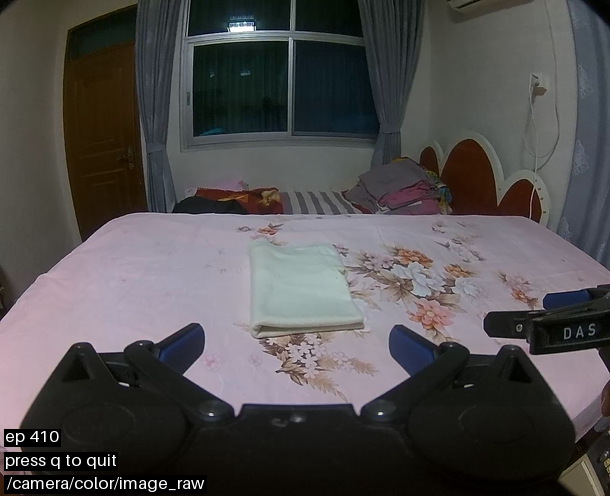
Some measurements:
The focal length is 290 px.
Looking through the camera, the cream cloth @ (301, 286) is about 49.6 centimeters away.
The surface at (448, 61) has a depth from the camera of 162.1 centimeters.
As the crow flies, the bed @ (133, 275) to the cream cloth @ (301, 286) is 36.9 centimeters.
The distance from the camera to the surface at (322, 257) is 58.9 centimeters.
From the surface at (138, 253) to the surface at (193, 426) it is 69.8 centimeters.
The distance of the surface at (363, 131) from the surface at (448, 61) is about 100.6 centimeters.
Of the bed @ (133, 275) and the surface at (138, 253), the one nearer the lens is the bed @ (133, 275).
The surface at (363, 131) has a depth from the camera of 222.1 centimeters.
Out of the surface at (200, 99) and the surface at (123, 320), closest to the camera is the surface at (123, 320).
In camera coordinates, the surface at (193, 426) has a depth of 5.6 centimeters.
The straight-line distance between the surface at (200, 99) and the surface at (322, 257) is 208.6 centimeters.
